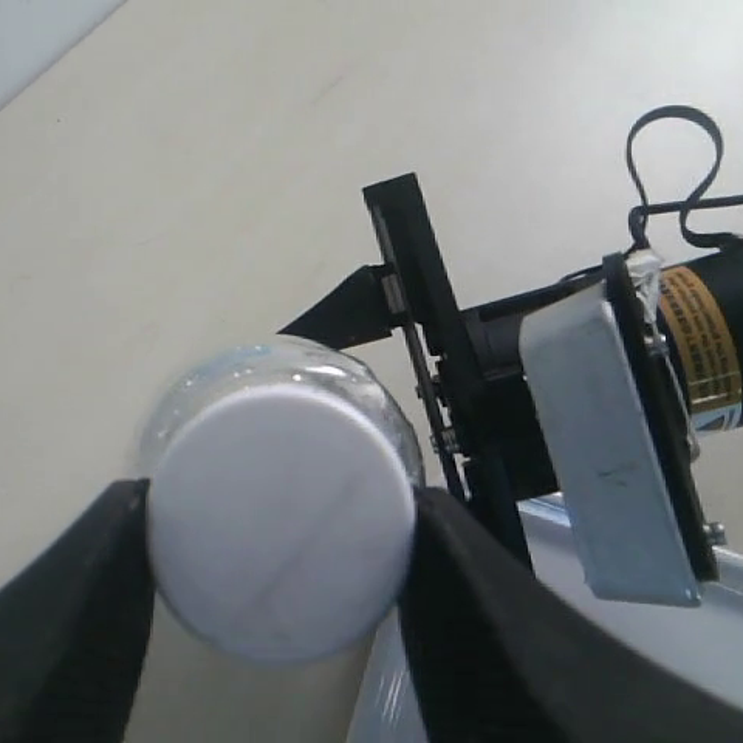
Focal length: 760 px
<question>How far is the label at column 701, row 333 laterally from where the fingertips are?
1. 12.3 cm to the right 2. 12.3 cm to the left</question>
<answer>1</answer>
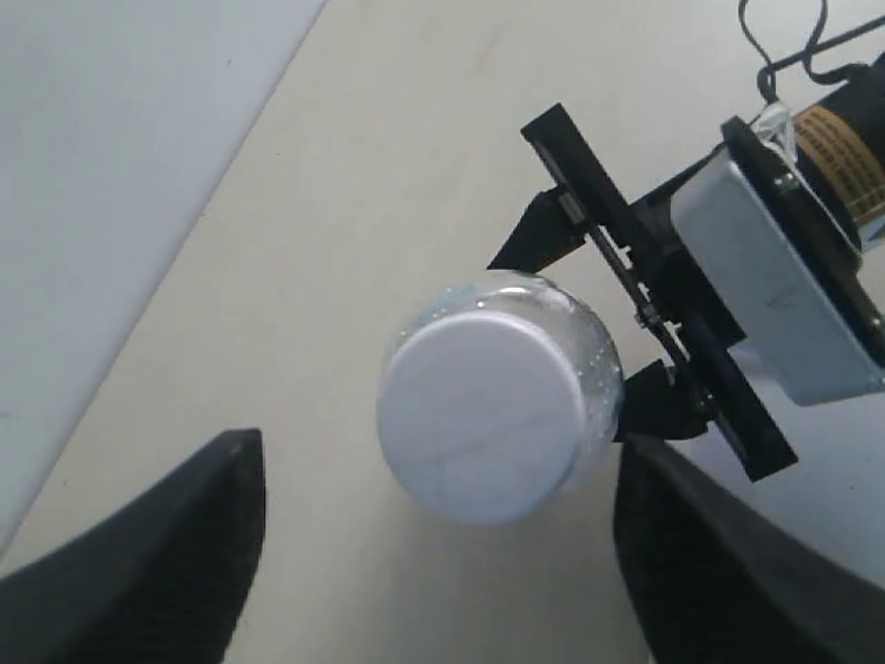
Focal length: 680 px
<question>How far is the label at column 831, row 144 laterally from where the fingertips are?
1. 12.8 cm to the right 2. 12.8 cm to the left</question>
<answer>1</answer>
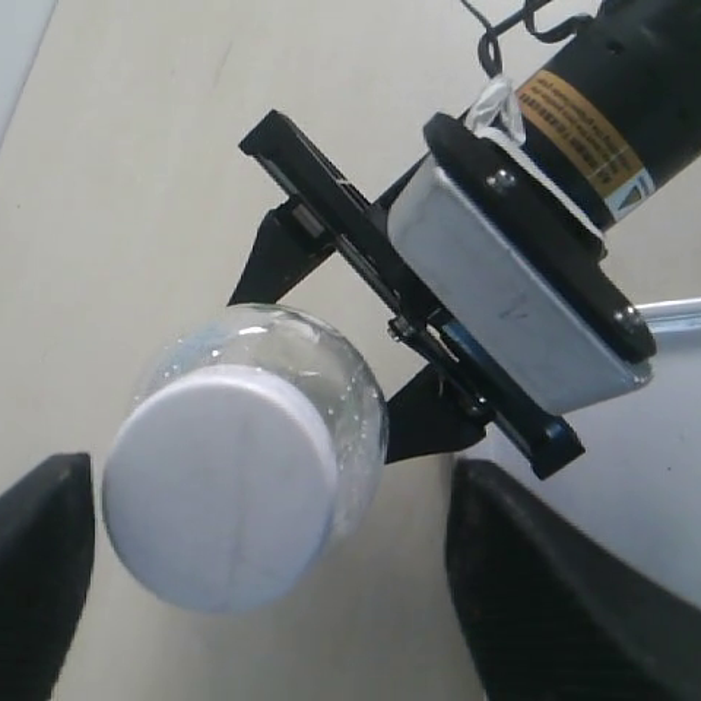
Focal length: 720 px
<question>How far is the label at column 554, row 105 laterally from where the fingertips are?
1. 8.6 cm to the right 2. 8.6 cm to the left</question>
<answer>1</answer>
